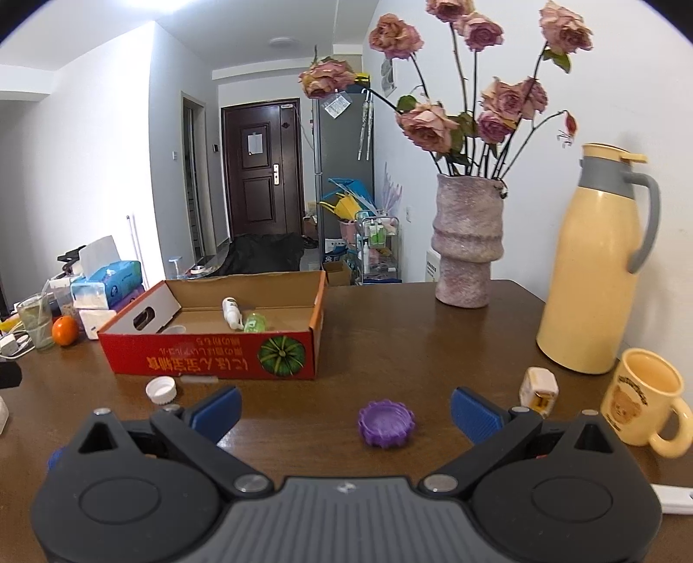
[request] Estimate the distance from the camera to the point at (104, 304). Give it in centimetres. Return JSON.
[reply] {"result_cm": 45.6}
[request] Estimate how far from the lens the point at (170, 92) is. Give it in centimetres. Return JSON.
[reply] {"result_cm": 227.7}
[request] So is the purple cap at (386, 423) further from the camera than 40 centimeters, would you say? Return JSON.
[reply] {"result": false}
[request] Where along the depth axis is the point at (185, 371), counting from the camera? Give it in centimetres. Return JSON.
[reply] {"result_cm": 38.8}
